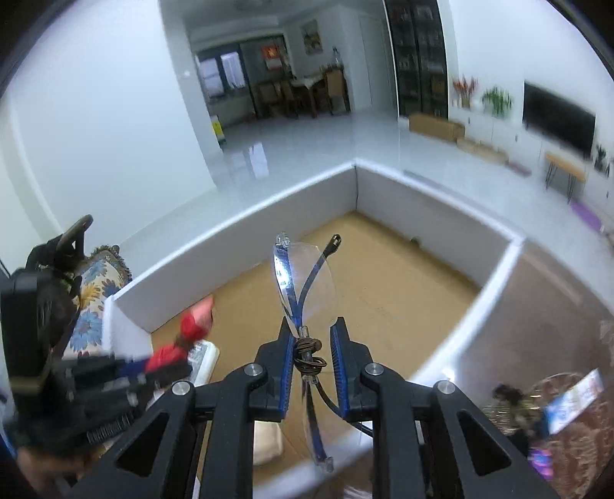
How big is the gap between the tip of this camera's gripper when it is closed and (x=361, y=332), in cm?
16.0

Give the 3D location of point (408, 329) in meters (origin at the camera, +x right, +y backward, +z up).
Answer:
(0.118, -0.261, -0.078)

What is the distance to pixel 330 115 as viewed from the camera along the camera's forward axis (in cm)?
356.5

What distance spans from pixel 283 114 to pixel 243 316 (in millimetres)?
4829

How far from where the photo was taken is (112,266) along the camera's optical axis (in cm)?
77.0

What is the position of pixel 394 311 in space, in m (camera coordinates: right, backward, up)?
(0.105, -0.281, -0.060)

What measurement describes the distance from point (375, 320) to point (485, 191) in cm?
177.7

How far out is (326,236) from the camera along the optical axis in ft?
1.323

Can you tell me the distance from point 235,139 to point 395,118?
2.587 m

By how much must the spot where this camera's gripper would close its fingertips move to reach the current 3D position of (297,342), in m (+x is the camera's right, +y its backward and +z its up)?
(-0.008, 0.022, 0.000)

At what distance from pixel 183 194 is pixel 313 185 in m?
1.900

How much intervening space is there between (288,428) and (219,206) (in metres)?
1.824

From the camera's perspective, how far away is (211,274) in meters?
0.336

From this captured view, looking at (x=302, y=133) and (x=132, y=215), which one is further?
(x=302, y=133)

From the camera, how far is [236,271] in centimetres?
35.9

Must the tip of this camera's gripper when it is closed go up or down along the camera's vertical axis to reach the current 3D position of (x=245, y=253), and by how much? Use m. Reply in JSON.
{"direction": "up", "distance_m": 0.052}

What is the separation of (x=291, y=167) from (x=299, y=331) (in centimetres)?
217.1

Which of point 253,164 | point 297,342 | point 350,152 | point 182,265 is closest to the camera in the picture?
point 297,342

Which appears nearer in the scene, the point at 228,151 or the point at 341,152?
the point at 341,152

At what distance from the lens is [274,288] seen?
345 millimetres

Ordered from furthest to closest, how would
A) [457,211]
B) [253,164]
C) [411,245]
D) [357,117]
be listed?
1. [357,117]
2. [253,164]
3. [411,245]
4. [457,211]

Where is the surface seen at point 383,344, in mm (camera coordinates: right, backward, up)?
(84, -255, -93)

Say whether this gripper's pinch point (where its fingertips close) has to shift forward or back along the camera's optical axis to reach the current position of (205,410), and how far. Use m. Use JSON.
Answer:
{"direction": "back", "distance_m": 0.068}

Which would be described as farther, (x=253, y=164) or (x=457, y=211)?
(x=253, y=164)

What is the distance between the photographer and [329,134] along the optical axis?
270.1cm

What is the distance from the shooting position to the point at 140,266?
1.386 meters

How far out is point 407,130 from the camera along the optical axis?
2536 millimetres
